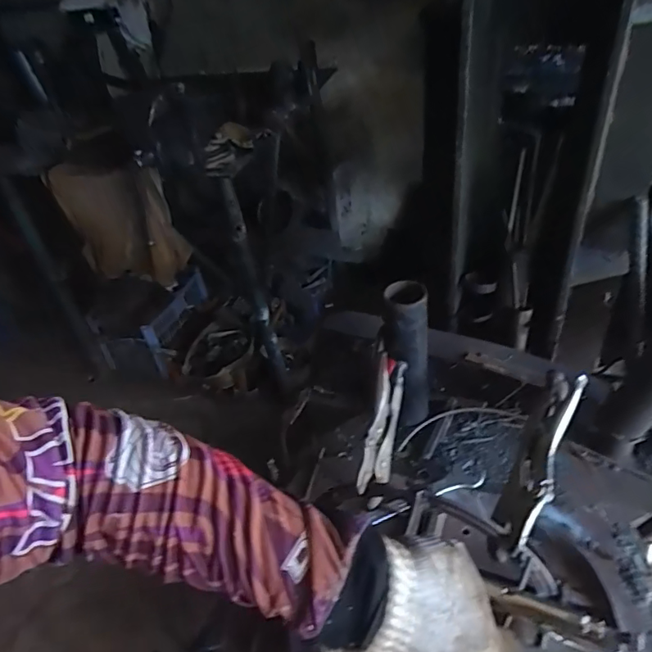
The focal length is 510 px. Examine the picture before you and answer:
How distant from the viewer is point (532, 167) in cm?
69.4

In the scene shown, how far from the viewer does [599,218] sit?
0.757 metres

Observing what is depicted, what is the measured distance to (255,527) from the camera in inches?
12.34

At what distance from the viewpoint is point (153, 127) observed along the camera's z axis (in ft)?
3.398

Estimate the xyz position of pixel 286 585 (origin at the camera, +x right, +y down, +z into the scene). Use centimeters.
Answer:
(-2.4, 15.4, 30.2)

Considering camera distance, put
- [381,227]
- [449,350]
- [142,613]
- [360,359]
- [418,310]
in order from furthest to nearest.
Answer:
[381,227] → [142,613] → [360,359] → [449,350] → [418,310]

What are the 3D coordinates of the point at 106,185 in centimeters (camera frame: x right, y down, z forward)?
(-56.2, -35.9, 129.7)

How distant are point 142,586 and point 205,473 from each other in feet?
4.168

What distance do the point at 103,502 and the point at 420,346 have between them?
0.397 meters

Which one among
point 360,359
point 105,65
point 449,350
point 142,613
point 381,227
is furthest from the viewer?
point 381,227

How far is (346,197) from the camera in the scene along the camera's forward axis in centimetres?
221.2

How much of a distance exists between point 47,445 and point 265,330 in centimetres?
125.3

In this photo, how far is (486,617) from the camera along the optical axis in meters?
0.327

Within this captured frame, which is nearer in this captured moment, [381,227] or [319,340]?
[319,340]

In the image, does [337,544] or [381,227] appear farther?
[381,227]

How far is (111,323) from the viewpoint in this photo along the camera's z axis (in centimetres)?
197.5

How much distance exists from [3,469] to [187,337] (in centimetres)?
180.2

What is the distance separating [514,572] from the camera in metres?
0.438

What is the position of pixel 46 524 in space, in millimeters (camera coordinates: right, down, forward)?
(-161, 114, 292)

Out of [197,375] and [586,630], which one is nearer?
[586,630]

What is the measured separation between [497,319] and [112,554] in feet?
2.017

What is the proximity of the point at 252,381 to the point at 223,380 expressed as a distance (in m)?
0.107

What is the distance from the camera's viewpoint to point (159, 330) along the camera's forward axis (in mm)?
2083
